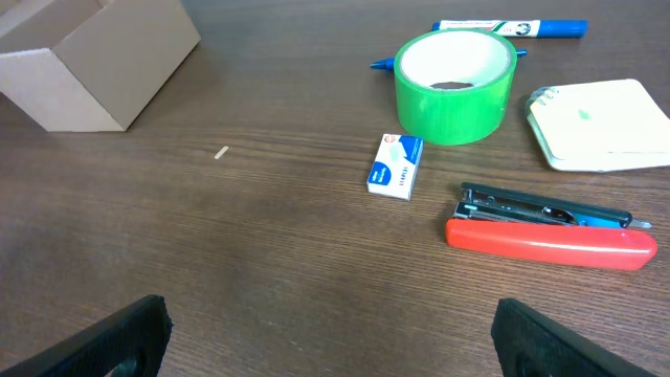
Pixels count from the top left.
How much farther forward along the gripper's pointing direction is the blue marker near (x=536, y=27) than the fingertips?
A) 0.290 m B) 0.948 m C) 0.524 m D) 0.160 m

A

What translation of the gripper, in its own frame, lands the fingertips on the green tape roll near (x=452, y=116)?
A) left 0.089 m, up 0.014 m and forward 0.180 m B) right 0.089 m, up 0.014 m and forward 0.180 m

B

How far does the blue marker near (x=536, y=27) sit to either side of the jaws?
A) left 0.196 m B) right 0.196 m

B

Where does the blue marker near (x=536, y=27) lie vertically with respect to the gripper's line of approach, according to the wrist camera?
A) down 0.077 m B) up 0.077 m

B

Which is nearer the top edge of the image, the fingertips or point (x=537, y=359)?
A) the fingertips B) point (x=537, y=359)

A

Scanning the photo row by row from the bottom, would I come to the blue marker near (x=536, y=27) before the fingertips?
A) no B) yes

A

